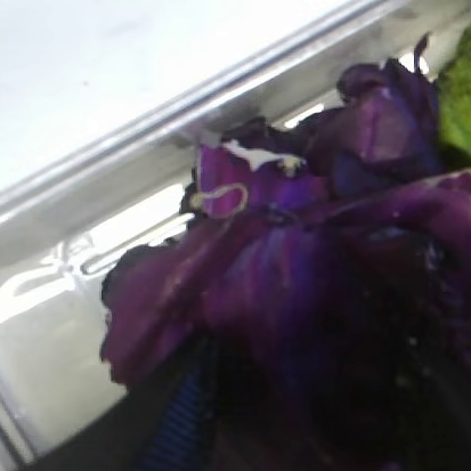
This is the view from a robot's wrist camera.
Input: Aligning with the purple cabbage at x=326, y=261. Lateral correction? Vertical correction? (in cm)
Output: 0.4 right, 3.0 up
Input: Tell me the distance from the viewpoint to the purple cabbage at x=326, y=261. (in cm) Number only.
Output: 10.5
